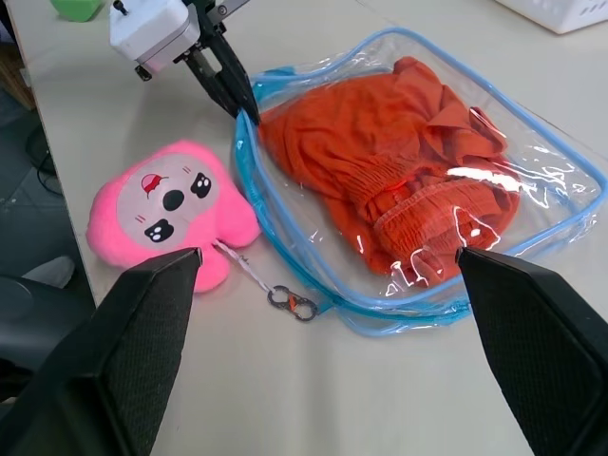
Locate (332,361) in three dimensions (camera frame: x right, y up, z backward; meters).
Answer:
(0.020, -0.078, -0.215)

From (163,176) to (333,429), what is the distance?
0.172 meters

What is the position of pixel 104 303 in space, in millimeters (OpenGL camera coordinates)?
(-35, -14, -67)

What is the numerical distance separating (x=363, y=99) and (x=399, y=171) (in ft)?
0.285

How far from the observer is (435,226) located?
0.231 meters

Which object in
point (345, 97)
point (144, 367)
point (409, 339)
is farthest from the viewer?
point (345, 97)

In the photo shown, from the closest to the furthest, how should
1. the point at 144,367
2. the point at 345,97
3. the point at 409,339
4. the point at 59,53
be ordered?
the point at 144,367, the point at 409,339, the point at 345,97, the point at 59,53

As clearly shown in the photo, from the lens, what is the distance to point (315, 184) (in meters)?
0.272

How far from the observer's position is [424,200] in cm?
23.5

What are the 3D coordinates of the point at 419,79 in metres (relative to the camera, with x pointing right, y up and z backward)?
(0.101, 0.122, -0.311)

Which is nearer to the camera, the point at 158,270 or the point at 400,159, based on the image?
the point at 158,270

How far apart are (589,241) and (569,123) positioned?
13.5 centimetres

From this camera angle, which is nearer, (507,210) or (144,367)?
(144,367)

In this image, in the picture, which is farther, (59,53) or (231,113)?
(59,53)

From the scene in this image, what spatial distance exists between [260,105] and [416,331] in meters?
0.238

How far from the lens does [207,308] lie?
0.239 meters

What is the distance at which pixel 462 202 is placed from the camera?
0.239 m

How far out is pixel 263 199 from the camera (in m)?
0.275

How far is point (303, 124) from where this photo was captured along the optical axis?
0.952ft

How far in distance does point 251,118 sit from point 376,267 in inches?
6.26

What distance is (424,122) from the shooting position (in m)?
0.279

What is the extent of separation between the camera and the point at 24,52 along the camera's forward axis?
43.5cm

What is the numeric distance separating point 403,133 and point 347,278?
0.377 feet
